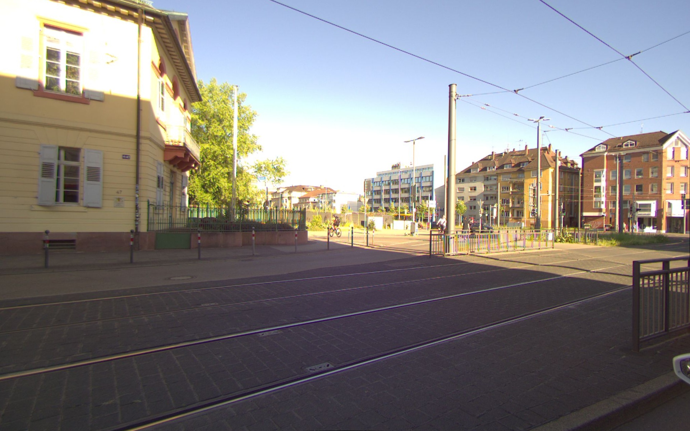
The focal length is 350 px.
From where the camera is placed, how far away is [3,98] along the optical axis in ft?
38.4

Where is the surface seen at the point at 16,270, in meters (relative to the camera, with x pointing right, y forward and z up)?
(-8.37, 8.94, -1.26)

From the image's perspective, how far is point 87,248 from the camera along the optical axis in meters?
13.0

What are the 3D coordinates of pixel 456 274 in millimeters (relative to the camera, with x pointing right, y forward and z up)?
(2644, 8563, -1324)

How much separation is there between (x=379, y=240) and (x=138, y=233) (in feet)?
40.6

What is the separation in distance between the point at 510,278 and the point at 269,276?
5587 millimetres

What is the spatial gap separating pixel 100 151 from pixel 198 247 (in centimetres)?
487

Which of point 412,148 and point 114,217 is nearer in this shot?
point 114,217

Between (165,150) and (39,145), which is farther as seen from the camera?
(165,150)

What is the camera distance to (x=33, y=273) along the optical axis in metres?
8.63

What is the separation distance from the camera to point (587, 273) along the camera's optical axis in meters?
9.12

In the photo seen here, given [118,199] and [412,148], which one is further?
[412,148]

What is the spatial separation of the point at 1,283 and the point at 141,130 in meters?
7.98

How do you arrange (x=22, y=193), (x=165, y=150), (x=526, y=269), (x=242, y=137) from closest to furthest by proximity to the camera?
1. (x=526, y=269)
2. (x=22, y=193)
3. (x=165, y=150)
4. (x=242, y=137)

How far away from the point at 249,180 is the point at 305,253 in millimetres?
49881

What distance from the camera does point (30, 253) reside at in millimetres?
11583

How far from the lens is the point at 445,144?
13886 mm

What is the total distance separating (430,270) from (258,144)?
57.0 m

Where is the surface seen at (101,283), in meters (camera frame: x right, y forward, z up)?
(-5.12, 7.37, -1.31)

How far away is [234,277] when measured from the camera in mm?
7894

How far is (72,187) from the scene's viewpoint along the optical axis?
12.8 m

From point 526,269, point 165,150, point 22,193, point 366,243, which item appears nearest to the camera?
point 526,269

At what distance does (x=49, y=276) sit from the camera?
27.0ft
